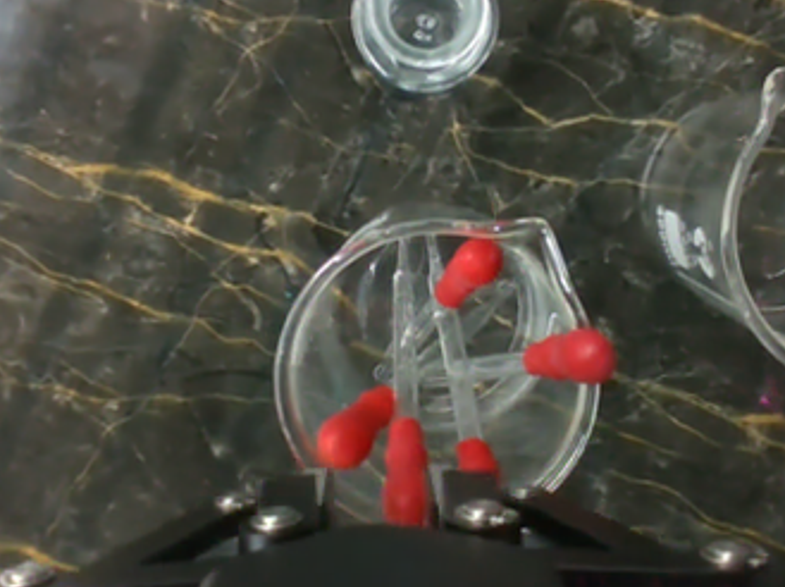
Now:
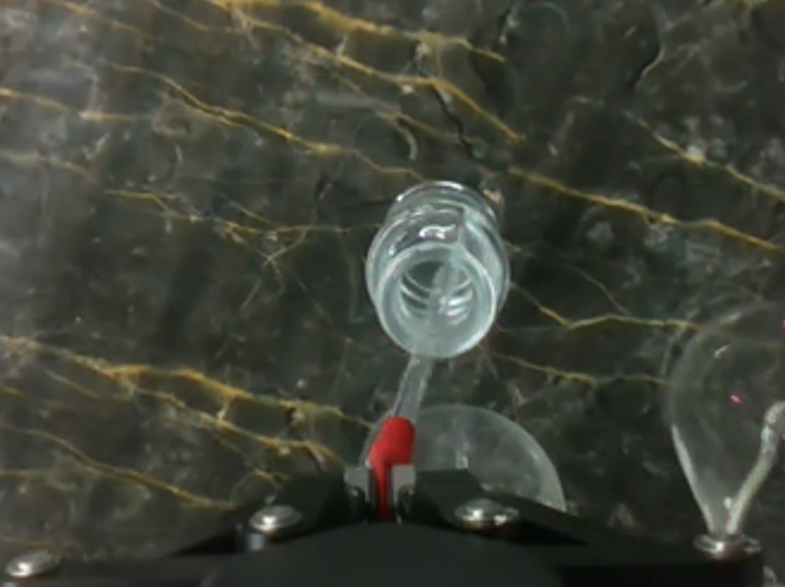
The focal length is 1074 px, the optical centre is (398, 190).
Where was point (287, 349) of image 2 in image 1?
[261, 149]
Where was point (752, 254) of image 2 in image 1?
[735, 50]
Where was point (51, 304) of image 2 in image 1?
[15, 95]
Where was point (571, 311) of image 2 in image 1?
[553, 110]
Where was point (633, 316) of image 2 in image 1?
[616, 115]
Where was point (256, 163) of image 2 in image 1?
out of view
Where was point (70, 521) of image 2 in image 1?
[18, 337]
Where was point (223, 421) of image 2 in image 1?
[190, 226]
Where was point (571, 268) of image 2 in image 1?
[554, 64]
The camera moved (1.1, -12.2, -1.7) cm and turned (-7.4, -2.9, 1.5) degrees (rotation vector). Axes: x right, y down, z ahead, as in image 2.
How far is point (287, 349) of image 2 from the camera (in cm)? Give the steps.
Same point in image 1: (261, 149)
Lens distortion: small
Without the rotation = (261, 149) rotated by (7.4, 2.9, -1.5) degrees = (312, 12)
Disparity in y = 12 − 349 = -337 px
Pixels from centre = 12 − 190 = -178 px
Depth = (focal length × move down − pixels from centre × move ahead) ÷ disparity = (1074 × (-12.2) − (-178) × (-1.7)) ÷ (-337) = (-13102.8 − 302.6) ÷ (-337) = -13405.4 ÷ (-337) = 39.8 cm
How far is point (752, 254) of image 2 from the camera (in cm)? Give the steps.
Same point in image 1: (735, 50)
Lens distortion: small
Without the rotation = (735, 50) rotated by (7.4, 2.9, -1.5) degrees = (800, -108)
Disparity in y = -108 − 254 = -362 px
Pixels from centre = -108 − 190 = -298 px
Depth = (focal length × move down − pixels from centre × move ahead) ÷ disparity = (1074 × (-12.2) − (-298) × (-1.7)) ÷ (-362) = (-13102.8 − 506.6) ÷ (-362) = -13609.4 ÷ (-362) = 37.6 cm
